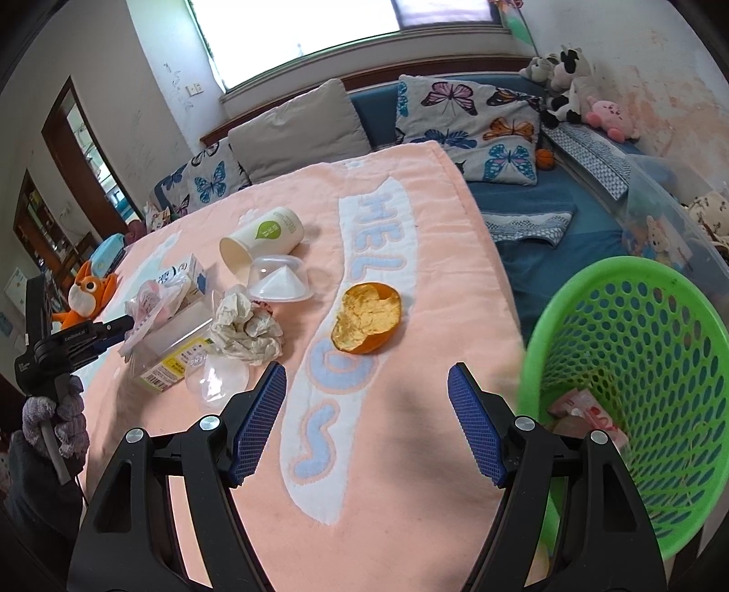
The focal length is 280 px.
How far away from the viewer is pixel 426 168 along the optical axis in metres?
0.382

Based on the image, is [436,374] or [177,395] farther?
[177,395]

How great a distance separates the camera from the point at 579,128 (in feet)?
2.174

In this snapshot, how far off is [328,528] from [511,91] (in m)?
1.318

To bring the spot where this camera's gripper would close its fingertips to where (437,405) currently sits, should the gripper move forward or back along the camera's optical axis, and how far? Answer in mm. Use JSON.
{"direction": "forward", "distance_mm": 39}

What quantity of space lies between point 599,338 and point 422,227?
0.250 m

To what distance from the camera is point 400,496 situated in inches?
5.31

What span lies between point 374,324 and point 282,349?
87 mm

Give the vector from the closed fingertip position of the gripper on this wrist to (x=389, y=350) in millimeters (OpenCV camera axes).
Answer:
(16, 6, 78)

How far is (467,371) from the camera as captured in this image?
105mm

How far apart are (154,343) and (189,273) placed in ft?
0.346

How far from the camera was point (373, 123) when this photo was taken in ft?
3.384

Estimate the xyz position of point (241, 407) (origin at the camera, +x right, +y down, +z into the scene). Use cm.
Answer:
(-4.2, 3.8, 8.1)

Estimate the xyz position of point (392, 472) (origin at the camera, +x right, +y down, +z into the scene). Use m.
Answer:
(0.016, 0.110, 0.147)

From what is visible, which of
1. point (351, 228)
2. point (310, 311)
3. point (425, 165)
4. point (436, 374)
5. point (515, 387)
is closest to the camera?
point (515, 387)

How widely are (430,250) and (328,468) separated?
210 mm

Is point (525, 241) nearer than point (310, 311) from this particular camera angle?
No

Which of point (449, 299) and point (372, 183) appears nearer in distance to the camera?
point (449, 299)

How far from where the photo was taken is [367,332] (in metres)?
0.207

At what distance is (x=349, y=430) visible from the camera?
0.174m

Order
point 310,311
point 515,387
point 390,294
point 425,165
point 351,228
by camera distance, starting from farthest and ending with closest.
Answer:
1. point 425,165
2. point 351,228
3. point 310,311
4. point 390,294
5. point 515,387

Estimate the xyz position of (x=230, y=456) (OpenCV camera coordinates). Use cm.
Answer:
(-3.8, 4.5, 6.2)

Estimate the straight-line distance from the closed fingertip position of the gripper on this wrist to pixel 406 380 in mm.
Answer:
68

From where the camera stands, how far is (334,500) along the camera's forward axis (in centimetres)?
14.2

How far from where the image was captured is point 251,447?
7.3cm

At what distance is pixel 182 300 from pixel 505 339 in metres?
0.315

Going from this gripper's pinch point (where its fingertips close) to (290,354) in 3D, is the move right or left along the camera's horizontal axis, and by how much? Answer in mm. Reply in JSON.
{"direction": "left", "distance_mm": 66}
